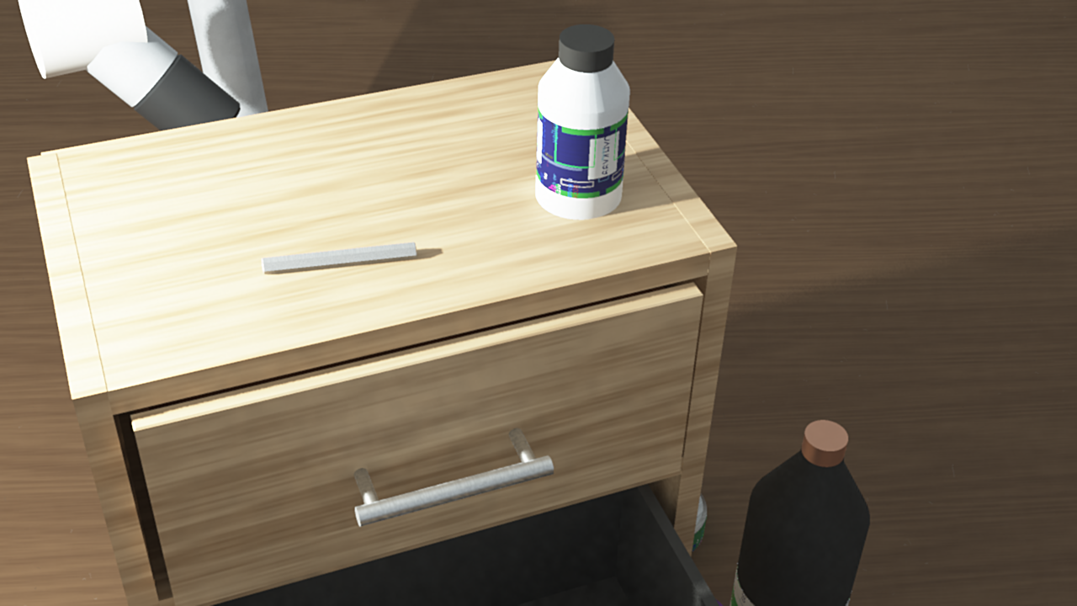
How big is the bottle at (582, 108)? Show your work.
Real size ~ 11.1 cm
Endpoints: (579, 219), (586, 25)
Size in the image = sqrt((586 - 579)**2 + (219 - 25)**2) = 194 px
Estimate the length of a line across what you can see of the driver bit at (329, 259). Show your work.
Real size ~ 8.4 cm
Endpoints: (263, 266), (416, 250)
Size in the image = sqrt((416 - 263)**2 + (266 - 250)**2) = 154 px
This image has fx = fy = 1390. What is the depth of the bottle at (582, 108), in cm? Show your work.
Depth = focal length * real size / size in the image = 1390 * 11.1 / 194 = 79.5 cm
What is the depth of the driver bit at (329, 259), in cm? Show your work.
Depth = focal length * real size / size in the image = 1390 * 8.4 / 154 = 75.8 cm
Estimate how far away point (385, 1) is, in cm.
205.8
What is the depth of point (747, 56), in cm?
196.1
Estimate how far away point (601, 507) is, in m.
0.97
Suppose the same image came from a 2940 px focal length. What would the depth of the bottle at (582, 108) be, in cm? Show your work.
Depth = focal length * real size / size in the image = 2940 * 11.1 / 194 = 168.2 cm
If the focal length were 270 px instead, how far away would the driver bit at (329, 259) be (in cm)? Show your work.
Depth = focal length * real size / size in the image = 270 * 8.4 / 154 = 14.7 cm
